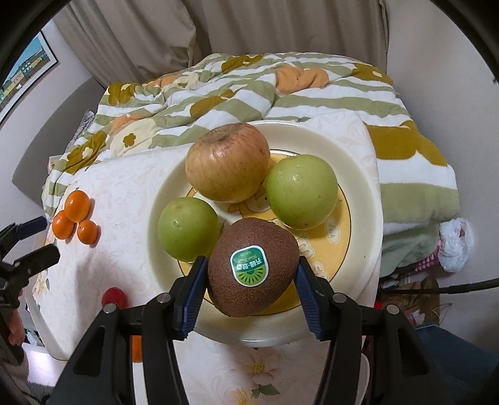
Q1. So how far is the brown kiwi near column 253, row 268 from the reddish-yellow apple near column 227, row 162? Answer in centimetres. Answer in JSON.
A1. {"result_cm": 7.3}

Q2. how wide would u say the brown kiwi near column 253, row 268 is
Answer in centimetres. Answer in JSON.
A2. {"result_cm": 4.6}

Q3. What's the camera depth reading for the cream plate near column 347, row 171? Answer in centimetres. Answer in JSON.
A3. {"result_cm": 14.6}

